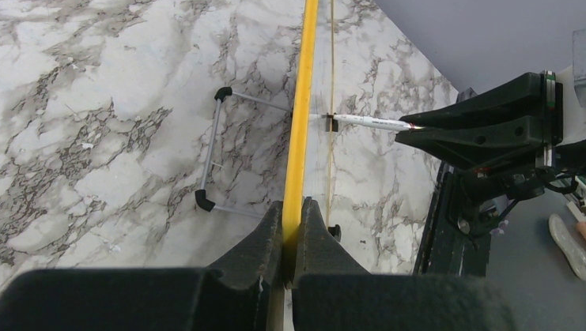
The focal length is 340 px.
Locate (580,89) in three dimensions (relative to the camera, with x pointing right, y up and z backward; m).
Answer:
(0.184, 0.049, -0.207)

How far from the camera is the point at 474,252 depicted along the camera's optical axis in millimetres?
555

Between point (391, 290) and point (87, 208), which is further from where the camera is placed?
point (87, 208)

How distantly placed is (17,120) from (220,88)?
199 millimetres

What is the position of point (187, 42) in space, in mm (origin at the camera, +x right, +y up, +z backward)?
(-129, 152, -426)

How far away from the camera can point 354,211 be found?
0.459 m

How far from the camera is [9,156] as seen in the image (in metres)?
0.287

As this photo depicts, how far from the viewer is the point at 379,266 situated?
0.443 meters

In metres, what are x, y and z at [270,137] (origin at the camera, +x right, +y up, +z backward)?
(-0.028, 0.036, -0.432)

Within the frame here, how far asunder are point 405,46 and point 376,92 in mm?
207

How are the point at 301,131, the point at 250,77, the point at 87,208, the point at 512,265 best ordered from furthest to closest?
the point at 512,265 > the point at 250,77 > the point at 87,208 > the point at 301,131

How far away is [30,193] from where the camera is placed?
0.933ft

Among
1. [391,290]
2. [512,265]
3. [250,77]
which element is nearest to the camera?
[391,290]

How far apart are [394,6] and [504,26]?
234mm

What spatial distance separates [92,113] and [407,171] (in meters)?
0.443

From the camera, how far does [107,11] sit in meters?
0.386

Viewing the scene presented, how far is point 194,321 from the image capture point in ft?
0.116

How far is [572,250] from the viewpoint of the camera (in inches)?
28.45

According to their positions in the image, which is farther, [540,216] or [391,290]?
[540,216]

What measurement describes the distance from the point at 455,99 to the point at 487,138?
1.766 feet

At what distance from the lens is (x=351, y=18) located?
657 mm

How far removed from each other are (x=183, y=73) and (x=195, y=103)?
0.041 m

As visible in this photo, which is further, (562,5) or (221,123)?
(562,5)
